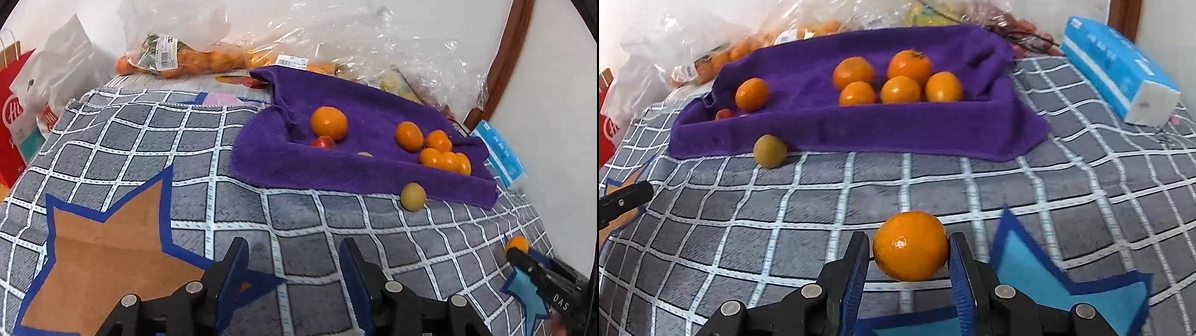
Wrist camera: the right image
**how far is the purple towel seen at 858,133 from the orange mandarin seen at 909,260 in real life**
122 millimetres

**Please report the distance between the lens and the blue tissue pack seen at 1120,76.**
203 millimetres

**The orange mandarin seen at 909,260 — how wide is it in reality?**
32 millimetres

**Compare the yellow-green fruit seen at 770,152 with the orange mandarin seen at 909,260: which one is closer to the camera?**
The orange mandarin

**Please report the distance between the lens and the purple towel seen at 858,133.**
203 millimetres

